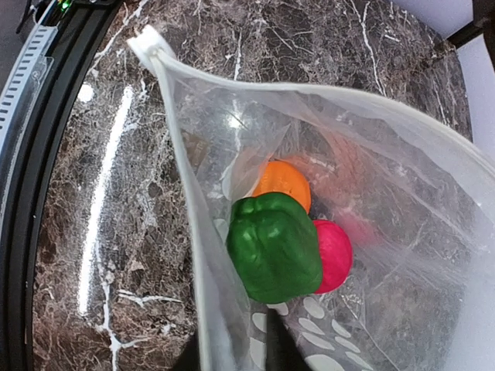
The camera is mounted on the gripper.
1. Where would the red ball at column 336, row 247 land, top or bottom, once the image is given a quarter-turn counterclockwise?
top
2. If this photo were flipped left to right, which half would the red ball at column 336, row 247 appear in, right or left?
left
